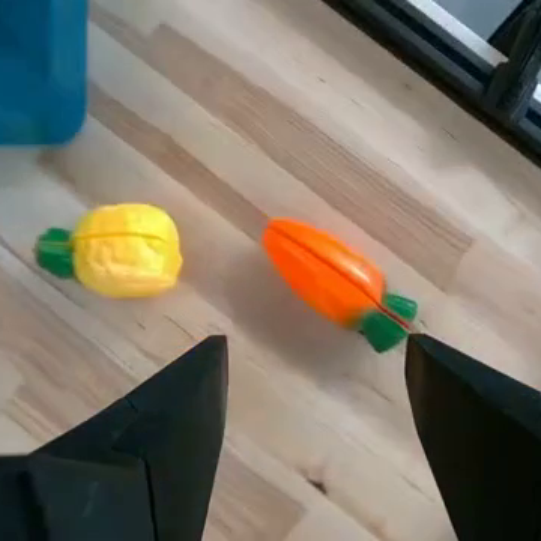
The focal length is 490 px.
**Tell me the sideways offset of the yellow lemon @ (125,250) relative to the end effector. Report lengths in cm.**
8.3 centimetres to the left

**From fingertips to the orange carrot @ (335,281), what's the distance, in cm?**
14.0 centimetres

